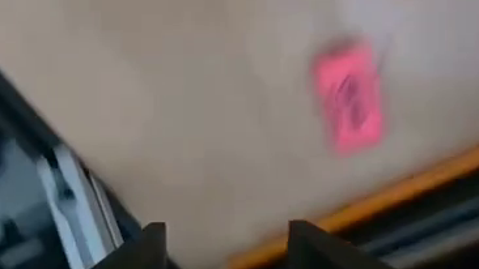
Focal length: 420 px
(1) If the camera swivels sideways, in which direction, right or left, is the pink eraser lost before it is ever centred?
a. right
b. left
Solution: b
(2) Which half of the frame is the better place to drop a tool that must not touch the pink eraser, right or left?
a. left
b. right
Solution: a
